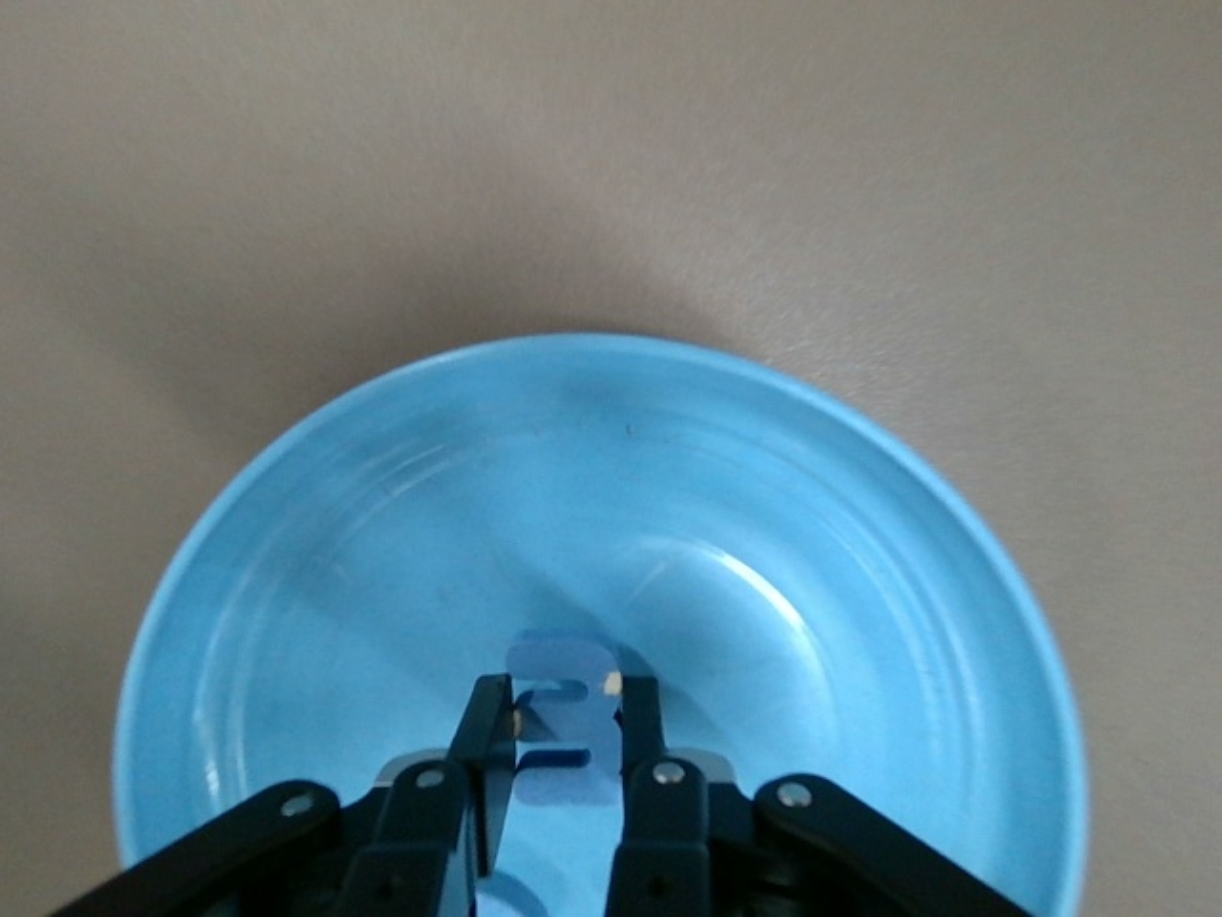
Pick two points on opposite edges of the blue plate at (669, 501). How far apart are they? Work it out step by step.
Real span ≈ 17.7 cm
Edges: (159, 587), (1050, 637)
Apparent span = √((1050 - 159)² + (637 - 587)²) = 892 px
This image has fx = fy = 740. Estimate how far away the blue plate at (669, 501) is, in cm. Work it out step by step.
Depth = focal length × real span / apparent span = 740 × 17.7 / 892 = 14.7 cm
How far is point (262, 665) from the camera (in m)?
0.165
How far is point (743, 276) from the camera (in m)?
0.162
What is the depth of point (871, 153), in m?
0.158
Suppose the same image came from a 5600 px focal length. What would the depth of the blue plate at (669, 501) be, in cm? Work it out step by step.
Depth = focal length × real span / apparent span = 5600 × 17.7 / 892 = 111.1 cm
